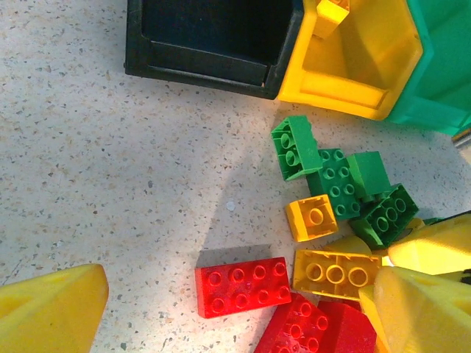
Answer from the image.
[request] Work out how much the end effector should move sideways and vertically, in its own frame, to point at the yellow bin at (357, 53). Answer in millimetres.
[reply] 126 mm right and 52 mm up
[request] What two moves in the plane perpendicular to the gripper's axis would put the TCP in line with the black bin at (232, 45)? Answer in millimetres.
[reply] 8 mm left and 60 mm up
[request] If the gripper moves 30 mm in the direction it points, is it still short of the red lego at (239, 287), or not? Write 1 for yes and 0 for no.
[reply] 1
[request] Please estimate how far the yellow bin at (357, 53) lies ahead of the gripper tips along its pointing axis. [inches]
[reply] ~10.6 in
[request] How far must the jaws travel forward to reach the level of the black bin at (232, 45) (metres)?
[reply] ~0.232 m
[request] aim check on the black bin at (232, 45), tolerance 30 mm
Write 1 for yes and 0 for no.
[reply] 0
